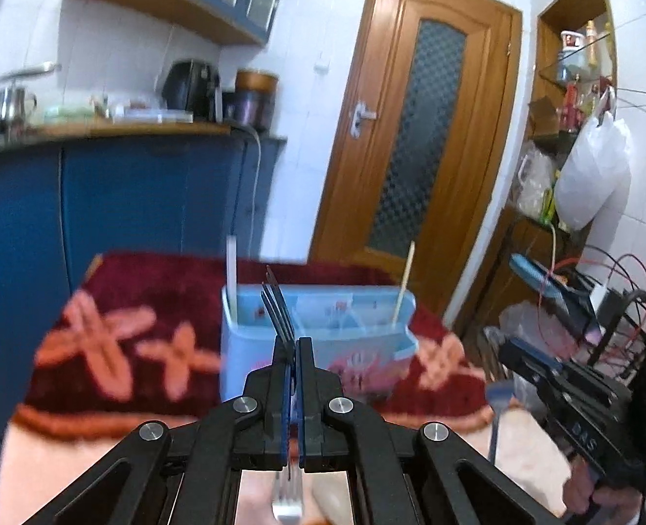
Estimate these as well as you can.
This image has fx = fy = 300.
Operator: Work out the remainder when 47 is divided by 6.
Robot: The remainder is 5, because 6 times 7 is 42 and 47 minus 42 is 5.
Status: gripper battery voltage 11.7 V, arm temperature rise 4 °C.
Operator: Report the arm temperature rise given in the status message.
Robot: 4 °C
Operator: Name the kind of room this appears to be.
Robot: A kitchen
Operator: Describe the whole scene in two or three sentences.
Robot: A black two-jawed gripper reaches toward a light blue plastic container standing on a dark red cloth with an orange floral pattern. Behind it are blue cabinets, a wooden door with a textured glass panel, and white tiled walls. Another black device and a hand are visible at the right edge.
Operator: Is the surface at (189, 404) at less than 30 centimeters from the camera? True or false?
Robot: True.
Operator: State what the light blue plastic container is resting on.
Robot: A dark red floral cloth
